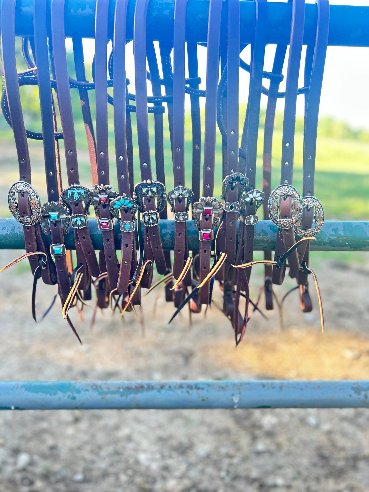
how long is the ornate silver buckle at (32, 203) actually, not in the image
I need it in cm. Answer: 6.0 cm
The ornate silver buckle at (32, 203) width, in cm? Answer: 4.1 cm
